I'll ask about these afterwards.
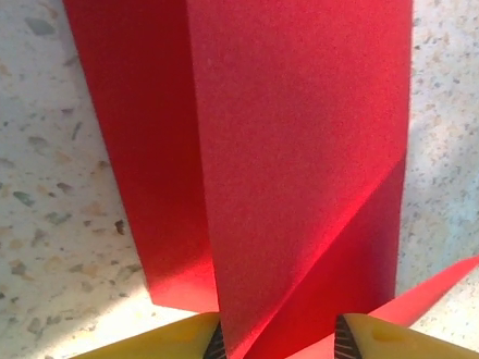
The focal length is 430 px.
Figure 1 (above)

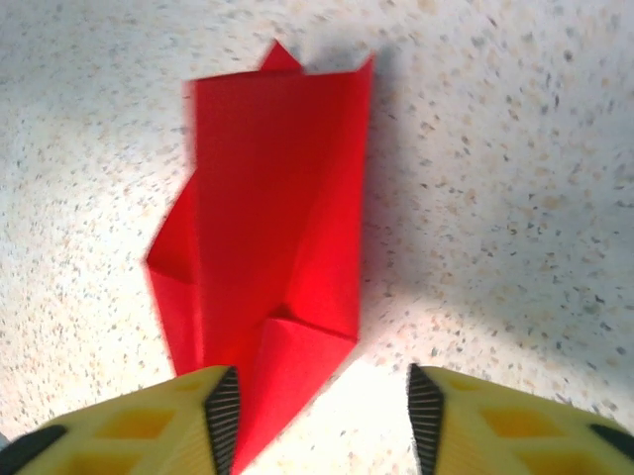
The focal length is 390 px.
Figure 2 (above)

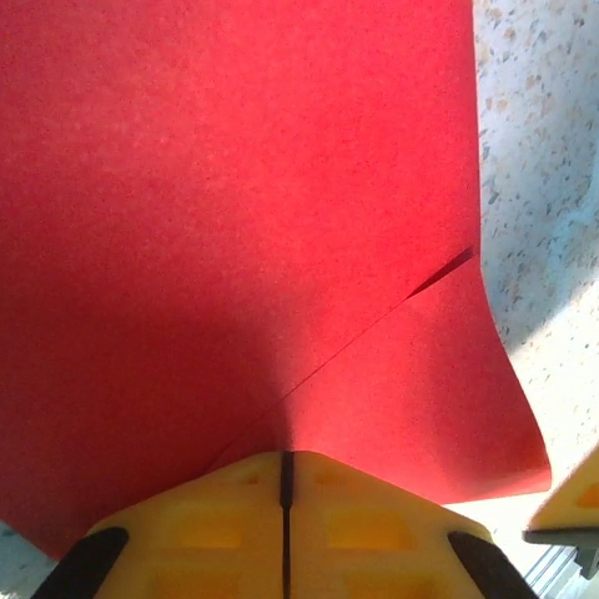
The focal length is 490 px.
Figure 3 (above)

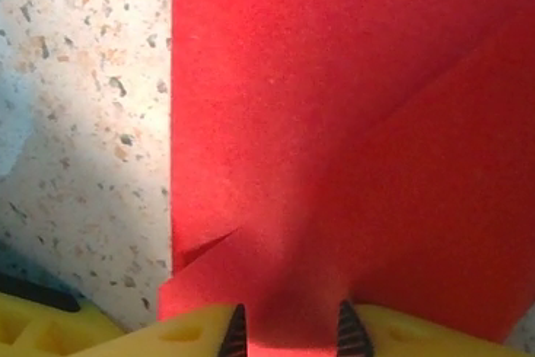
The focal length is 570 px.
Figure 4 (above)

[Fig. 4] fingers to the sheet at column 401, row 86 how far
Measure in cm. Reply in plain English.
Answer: Distance from the fingertips to the sheet at column 401, row 86: 4.5 centimetres.
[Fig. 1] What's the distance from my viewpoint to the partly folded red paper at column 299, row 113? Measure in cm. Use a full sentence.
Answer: Looking through the camera, the partly folded red paper at column 299, row 113 is about 10.4 centimetres away.
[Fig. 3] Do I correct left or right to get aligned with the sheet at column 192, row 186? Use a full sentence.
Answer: To center on the sheet at column 192, row 186, the arm must translate left.
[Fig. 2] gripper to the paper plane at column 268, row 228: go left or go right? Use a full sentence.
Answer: The paper plane at column 268, row 228 is positioned to the gripper's left.
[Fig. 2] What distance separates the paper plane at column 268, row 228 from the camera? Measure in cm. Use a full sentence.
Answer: From where the picture was taken, the paper plane at column 268, row 228 is about 13.7 centimetres away.
